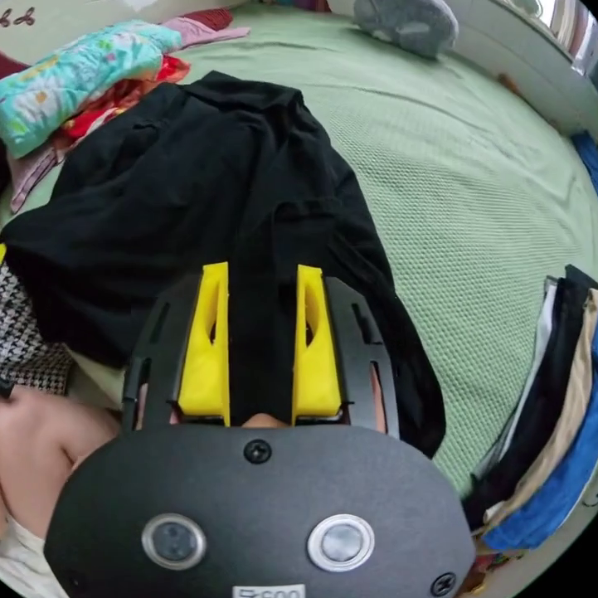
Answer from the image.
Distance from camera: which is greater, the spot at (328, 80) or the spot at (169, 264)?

the spot at (328, 80)

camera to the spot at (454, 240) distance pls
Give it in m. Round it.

0.23 metres

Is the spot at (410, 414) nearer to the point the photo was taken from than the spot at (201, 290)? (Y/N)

N

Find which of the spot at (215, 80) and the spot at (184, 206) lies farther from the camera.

the spot at (215, 80)

